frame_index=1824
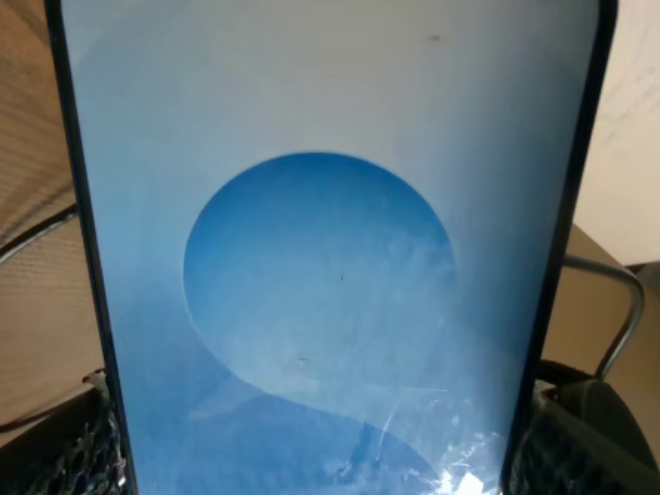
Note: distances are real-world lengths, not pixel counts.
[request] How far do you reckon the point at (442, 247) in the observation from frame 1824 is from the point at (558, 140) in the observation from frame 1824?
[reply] 2.3 cm
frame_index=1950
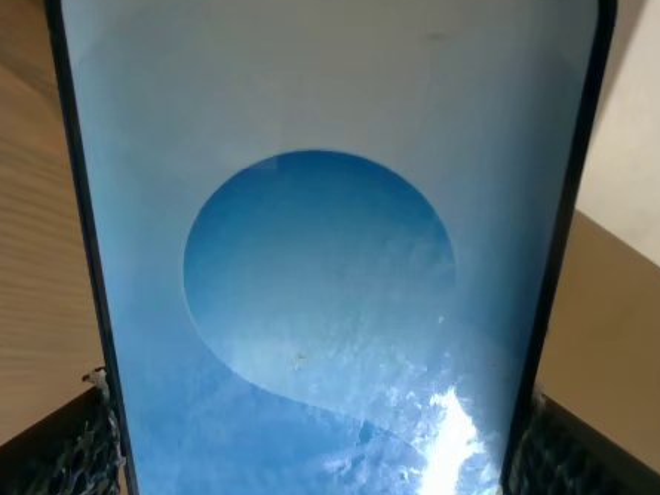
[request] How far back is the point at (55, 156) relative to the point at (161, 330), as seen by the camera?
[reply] 5.1 cm
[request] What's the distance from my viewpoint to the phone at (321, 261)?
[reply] 7.8 cm
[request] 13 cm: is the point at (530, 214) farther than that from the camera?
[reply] No
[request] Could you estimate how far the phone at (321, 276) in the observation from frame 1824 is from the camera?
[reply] 7.9 cm
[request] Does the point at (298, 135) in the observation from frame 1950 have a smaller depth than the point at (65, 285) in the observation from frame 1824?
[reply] Yes
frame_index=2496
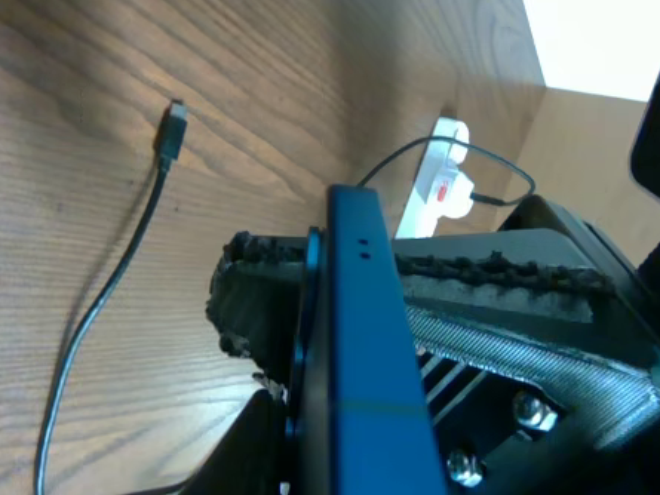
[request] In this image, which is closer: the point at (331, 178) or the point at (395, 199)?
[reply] The point at (331, 178)
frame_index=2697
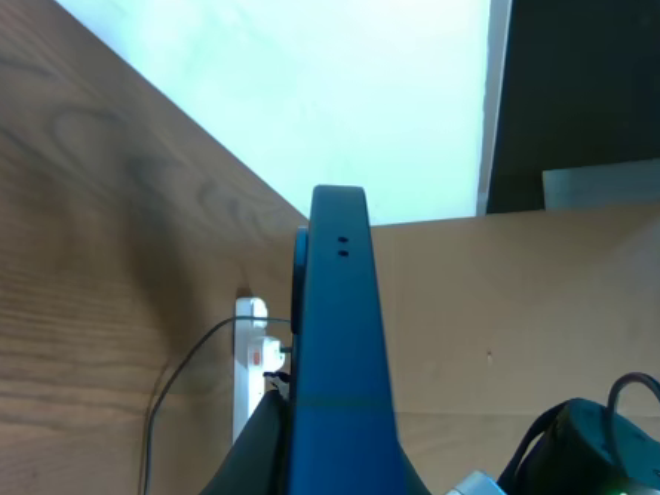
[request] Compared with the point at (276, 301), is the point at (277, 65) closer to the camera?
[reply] Yes
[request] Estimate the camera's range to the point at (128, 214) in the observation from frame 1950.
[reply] 7.6 cm
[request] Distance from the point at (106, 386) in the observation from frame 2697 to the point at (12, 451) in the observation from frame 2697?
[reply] 9.9 cm
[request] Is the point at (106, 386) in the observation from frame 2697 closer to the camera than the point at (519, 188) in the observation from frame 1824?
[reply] No
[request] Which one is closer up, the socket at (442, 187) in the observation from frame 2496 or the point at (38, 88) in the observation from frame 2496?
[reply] The point at (38, 88) in the observation from frame 2496
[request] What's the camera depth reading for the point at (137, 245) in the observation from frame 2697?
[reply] 48.6 cm
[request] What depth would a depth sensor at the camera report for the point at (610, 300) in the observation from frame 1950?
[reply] 90.2 cm
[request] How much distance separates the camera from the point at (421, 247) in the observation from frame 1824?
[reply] 7.7 cm
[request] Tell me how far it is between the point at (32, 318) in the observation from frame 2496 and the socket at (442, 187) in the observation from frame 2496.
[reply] 40.8 cm
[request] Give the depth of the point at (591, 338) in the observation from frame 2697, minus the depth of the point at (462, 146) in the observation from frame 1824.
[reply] 85.6 cm
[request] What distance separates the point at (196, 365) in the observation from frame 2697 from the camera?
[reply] 57.7 cm
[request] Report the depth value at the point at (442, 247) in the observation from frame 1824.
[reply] 7.7 cm
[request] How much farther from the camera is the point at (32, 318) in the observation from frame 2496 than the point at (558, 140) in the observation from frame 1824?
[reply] 16.1 cm
